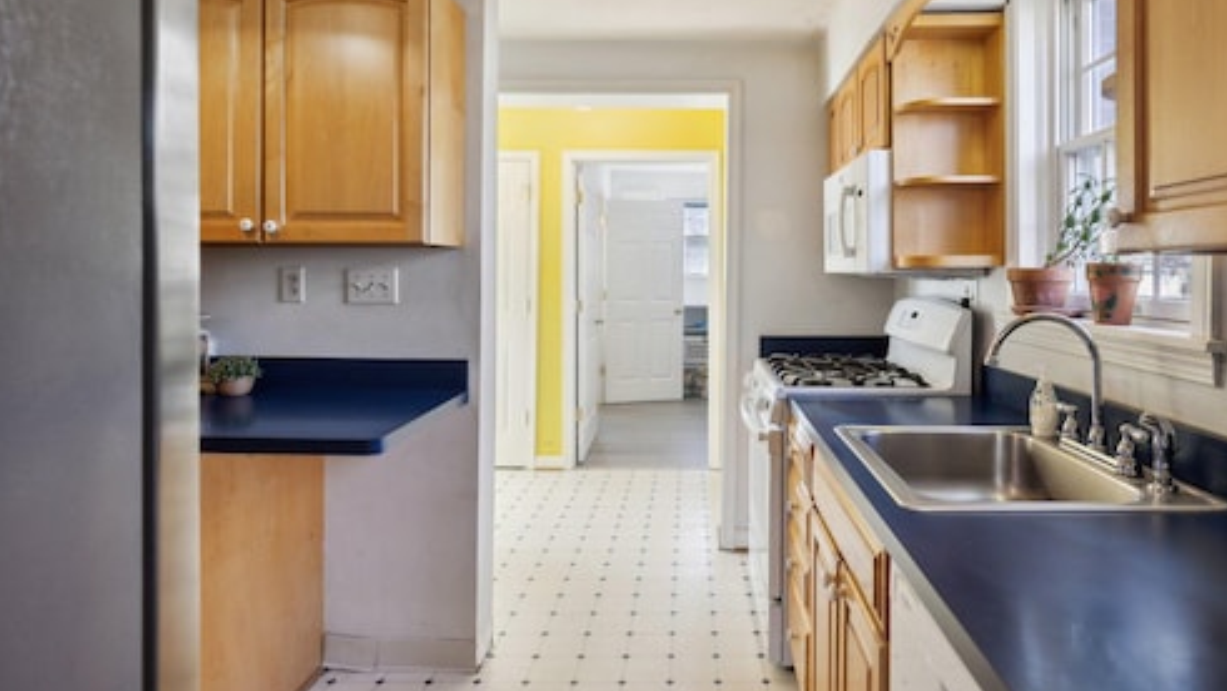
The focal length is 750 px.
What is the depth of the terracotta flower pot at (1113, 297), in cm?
153.3
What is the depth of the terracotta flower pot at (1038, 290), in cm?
186.0
